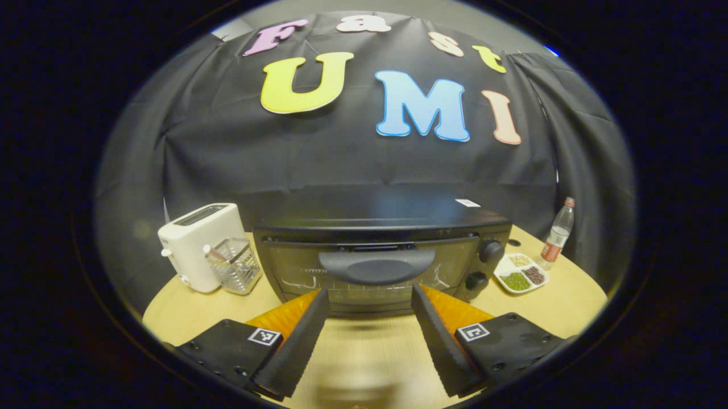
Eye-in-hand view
Input: Along the viewing direction, how far away is the spot at (280, 93) (m)? Just the number.
Output: 0.467
Input: Please tell me whether the spot at (499, 311) or the spot at (484, 228) is farther from the camera.
Output: spot at (499, 311)
Input: Checking: how far is the spot at (491, 215) from my camera right now (m)? Just the number.
Output: 0.224
Input: From this vantage point, how far off is the spot at (431, 100) (m)? Just the number.
Output: 0.524
Input: Distance from camera to the spot at (318, 233): does it exceed 0.4 meters?
Output: No
Input: Please report the distance between the lens and the spot at (305, 172). Measure in m. Just the number.
Output: 0.559
Input: Can you measure the spot at (280, 93) to the spot at (318, 233) (m)? Just the number.
Output: 0.611
Input: From the spot at (431, 100), how far is the spot at (499, 311) (m)? Just the number.
Output: 0.751
